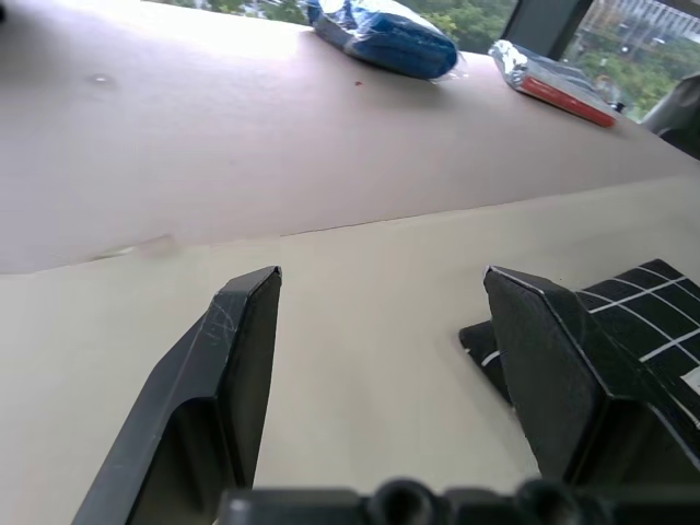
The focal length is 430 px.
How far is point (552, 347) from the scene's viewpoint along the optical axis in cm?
7.2

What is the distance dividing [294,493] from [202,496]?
17mm

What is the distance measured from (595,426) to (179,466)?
0.06 meters

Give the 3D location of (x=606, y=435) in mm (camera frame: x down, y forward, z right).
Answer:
(25, 63, 38)

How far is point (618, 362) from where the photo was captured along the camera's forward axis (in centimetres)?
6.5

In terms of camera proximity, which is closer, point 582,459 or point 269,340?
point 582,459

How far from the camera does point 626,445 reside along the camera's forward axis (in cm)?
6.2

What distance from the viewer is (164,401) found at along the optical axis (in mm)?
61

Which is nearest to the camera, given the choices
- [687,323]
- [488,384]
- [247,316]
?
[247,316]

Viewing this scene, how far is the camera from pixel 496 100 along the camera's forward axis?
57.7 cm

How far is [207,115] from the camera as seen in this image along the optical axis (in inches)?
12.81

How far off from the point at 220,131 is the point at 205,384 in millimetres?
288

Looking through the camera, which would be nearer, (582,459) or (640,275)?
(582,459)

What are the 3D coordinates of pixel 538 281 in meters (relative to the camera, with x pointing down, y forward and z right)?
(0.003, 0.087, 0.038)

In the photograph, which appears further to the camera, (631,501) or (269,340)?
(269,340)

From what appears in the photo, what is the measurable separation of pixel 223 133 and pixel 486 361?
237mm

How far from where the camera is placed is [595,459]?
6.5cm

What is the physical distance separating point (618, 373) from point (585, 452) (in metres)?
0.01

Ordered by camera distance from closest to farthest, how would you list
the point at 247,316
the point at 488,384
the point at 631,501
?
the point at 631,501, the point at 247,316, the point at 488,384

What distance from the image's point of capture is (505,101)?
58.7 centimetres

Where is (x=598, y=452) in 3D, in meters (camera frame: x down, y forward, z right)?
(0.028, 0.064, 0.038)

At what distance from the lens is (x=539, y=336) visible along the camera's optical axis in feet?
0.25

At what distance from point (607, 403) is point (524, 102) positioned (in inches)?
25.26
